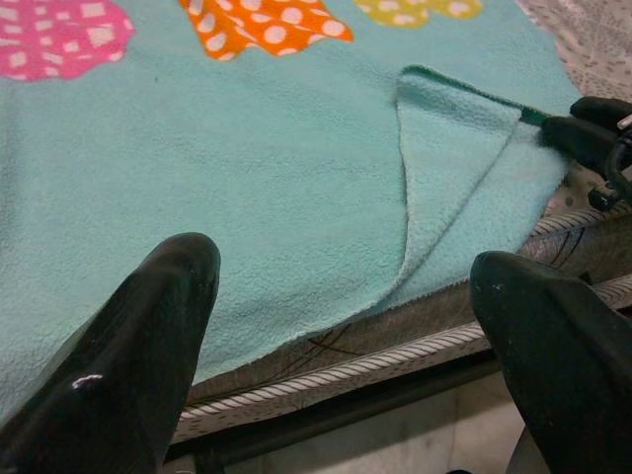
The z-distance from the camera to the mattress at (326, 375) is 24.5cm.
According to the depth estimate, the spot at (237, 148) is 25.1cm from the camera.
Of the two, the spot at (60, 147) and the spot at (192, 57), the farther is the spot at (192, 57).
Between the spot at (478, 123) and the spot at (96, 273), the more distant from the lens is the spot at (478, 123).
